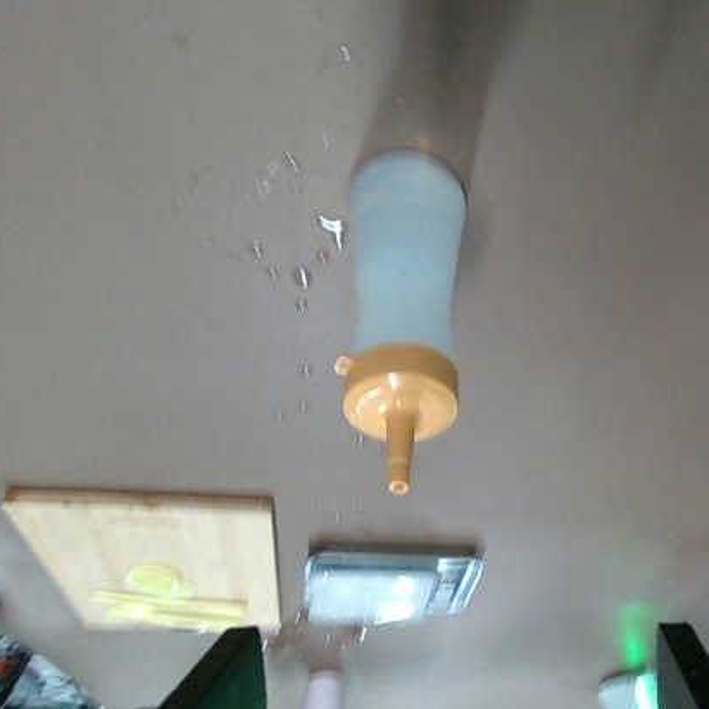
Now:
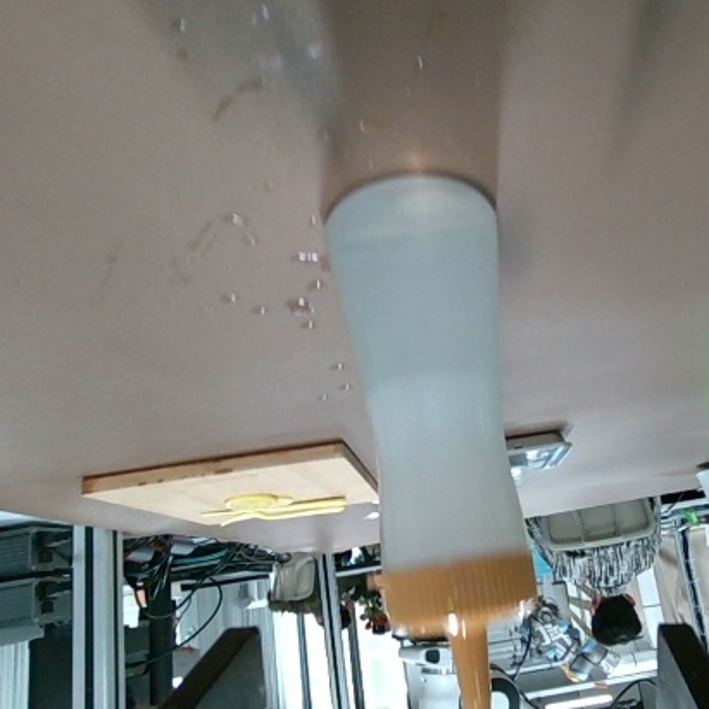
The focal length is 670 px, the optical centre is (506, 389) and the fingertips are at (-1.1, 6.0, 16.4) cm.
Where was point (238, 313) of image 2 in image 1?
[254, 270]
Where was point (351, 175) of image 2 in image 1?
[380, 143]
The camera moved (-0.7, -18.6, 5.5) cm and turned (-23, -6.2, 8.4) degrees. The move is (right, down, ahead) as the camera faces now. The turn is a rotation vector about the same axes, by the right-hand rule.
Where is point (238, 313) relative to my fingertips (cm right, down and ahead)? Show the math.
Match in image 1: (254, 270)
Lens distortion: small
Without the rotation = (254, 270) rotated by (23, 6.2, -8.4) degrees = (265, 6)
Disparity in y = 6 - 313 = -307 px
Pixels from centre = 6 - 389 = -383 px
Depth = (focal length * move down - pixels from centre * move ahead) / disparity = (670 * (-18.6) - (-383) * 5.5) / (-307) = (-12462 - (-2106.5)) / (-307) = -10355.5 / (-307) = 33.7 cm
Right of the camera = (x - centre x) * depth / focal length = (238 - 506) * 33.7 / 670 = -13.5 cm
Down from the camera = (y - centre y) * depth / focal length = (313 - 389) * 33.7 / 670 = -3.8 cm
Offset = (right, down, depth) - fingertips = (-13.5, -3.8, 33.7) - (-1.1, 6.0, 16.4) = (-12.4, -9.8, 17.3) cm
Between the fingers? no
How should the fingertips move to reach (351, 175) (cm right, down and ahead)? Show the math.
Match in image 1: (380, 143)
Lens distortion: small
Without the rotation = (380, 143) rotated by (23, 6.2, -8.4) degrees = (364, -204)
Disparity in y = -204 - 175 = -379 px
Pixels from centre = -204 - 389 = -593 px
Depth = (focal length * move down - pixels from centre * move ahead) / disparity = (670 * (-18.6) - (-593) * 5.5) / (-379) = (-12462 - (-3261.5)) / (-379) = -9200.5 / (-379) = 24.3 cm
Right of the camera = (x - centre x) * depth / focal length = (351 - 506) * 24.3 / 670 = -5.6 cm
Down from the camera = (y - centre y) * depth / focal length = (175 - 389) * 24.3 / 670 = -7.8 cm
Offset = (right, down, depth) - fingertips = (-5.6, -7.8, 24.3) - (-1.1, 6.0, 16.4) = (-4.5, -13.8, 7.9) cm
Between the fingers? no
